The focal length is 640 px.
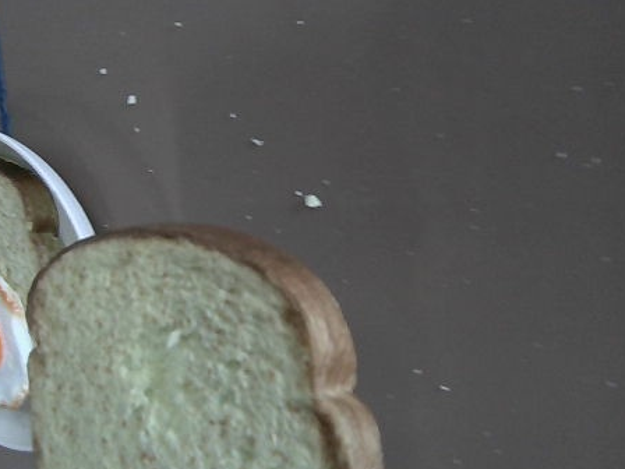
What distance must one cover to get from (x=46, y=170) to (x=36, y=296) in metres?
0.157

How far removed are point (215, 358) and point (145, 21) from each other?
8.35 inches

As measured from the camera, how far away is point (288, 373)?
154mm

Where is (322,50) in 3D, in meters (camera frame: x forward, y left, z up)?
(0.274, -0.004, 0.079)

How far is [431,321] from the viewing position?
0.278 m

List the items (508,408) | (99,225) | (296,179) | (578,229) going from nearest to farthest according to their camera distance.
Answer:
(578,229) → (508,408) → (296,179) → (99,225)

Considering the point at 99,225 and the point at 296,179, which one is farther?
the point at 99,225

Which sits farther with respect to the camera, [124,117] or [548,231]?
[124,117]

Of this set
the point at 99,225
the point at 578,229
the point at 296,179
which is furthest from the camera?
the point at 99,225

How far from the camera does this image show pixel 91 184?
0.356m

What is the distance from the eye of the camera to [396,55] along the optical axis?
26.0 cm

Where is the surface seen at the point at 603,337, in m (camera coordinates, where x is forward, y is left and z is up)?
(0.247, -0.108, -0.038)

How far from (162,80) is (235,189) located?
0.067 metres

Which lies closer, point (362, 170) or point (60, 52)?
point (362, 170)

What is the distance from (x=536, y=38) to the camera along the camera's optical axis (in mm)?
235

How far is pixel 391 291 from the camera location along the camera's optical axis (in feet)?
0.931

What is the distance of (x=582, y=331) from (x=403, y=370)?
76 mm

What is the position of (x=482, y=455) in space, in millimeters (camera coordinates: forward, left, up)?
(280, -71, -93)

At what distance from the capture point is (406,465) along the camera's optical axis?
0.978 feet

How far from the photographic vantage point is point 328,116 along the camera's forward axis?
28.0 cm

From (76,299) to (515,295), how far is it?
16.5 cm

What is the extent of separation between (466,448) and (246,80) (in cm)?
18.9

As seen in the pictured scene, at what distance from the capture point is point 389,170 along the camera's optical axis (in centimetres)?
27.2
